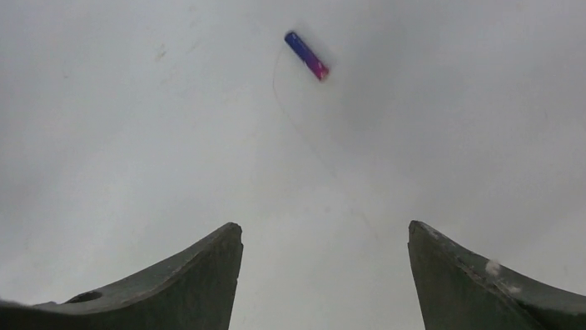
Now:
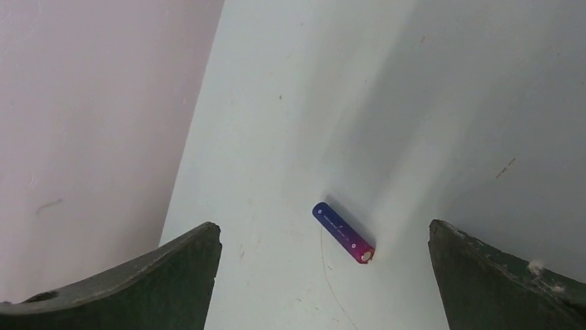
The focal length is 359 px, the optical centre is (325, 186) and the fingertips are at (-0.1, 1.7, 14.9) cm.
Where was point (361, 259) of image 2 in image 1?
[322, 78]
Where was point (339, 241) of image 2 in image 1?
[307, 60]
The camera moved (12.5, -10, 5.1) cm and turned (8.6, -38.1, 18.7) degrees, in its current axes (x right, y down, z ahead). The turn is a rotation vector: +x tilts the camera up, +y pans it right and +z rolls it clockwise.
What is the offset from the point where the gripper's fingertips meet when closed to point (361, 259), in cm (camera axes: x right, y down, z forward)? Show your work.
Same point in image 1: (322, 78)
Lens distortion: small
Without the rotation = (322, 78) rotated by (-8.6, 38.1, -18.7) degrees = (554, 82)
Shift in x = 554 − 361 = 193 px
Pixels from centre = 554 − 325 = 229 px
Depth = (focal length × move right − pixels from centre × move ahead) ÷ shift = (359 × 12.5 − 229 × 5.1) ÷ 193 = (4487.5 − 1167.9) ÷ 193 = 3319.6 ÷ 193 = 17.2 cm
Right of the camera = (x − centre x) × depth ÷ focal length = (361 − 325) × 17.2 ÷ 359 = 1.7 cm
Down from the camera = (y − centre y) × depth ÷ focal length = (259 − 186) × 17.2 ÷ 359 = 3.5 cm
From the fingertips = (right, down, depth) − fingertips = (1.7, 3.5, 17.2) − (-0.1, 1.7, 14.9) = (1.8, 1.8, 2.3) cm
If I closed now, would that point be between the fingertips? no
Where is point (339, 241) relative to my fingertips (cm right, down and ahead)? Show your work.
Same point in image 1: (307, 60)
Lens distortion: small
Without the rotation = (307, 60) rotated by (-8.6, 38.1, -18.7) degrees = (527, 74)
Shift in x = 527 − 339 = 188 px
Pixels from centre = 527 − 325 = 202 px
Depth = (focal length × move right − pixels from centre × move ahead) ÷ shift = (359 × 12.5 − 202 × 5.1) ÷ 188 = (4487.5 − 1030.2) ÷ 188 = 3457.3 ÷ 188 = 18.4 cm
Right of the camera = (x − centre x) × depth ÷ focal length = (339 − 325) × 18.4 ÷ 359 = 0.7 cm
Down from the camera = (y − centre y) × depth ÷ focal length = (241 − 186) × 18.4 ÷ 359 = 2.8 cm
From the fingertips = (right, down, depth) − fingertips = (0.7, 2.8, 18.4) − (-0.1, 1.7, 14.9) = (0.8, 1.1, 3.5) cm
If I closed now, would that point be between the fingertips? no
